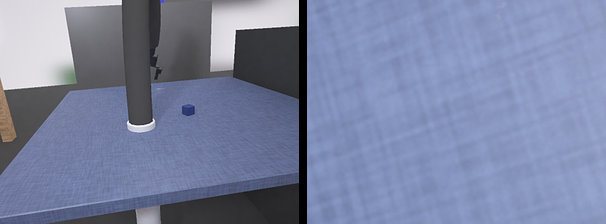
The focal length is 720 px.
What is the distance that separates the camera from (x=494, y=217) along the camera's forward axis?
0.784ft

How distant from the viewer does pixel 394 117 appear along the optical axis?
254mm

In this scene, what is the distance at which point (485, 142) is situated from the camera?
0.242m

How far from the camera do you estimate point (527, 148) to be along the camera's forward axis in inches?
9.34

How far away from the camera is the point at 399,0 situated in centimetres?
25.7
